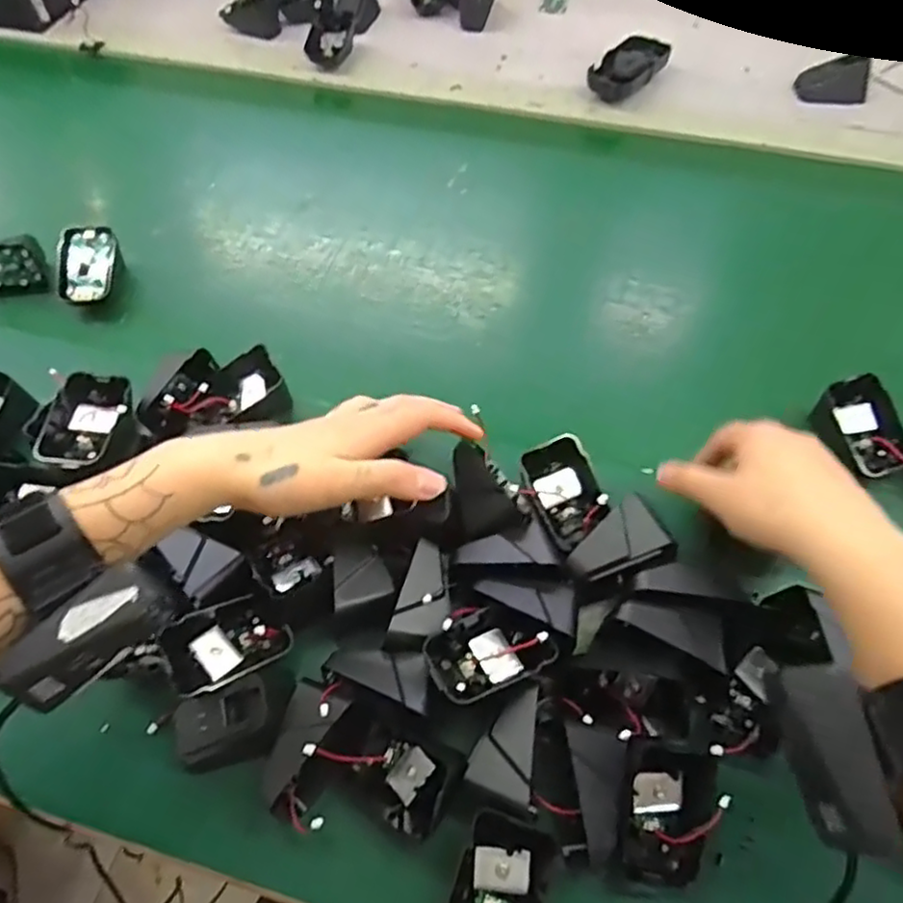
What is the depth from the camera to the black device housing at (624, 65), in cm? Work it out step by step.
Edges: (602, 101), (667, 43)
True size across the line of sight ≈ 9.3 cm
Size in pixels = √((667 - 602)² + (101 - 43)²) = 87 px
Focal length ≈ 650 px
Distance = focal length · true size / size in pixels = 650 · 9.3 / 87 = 69.5 cm
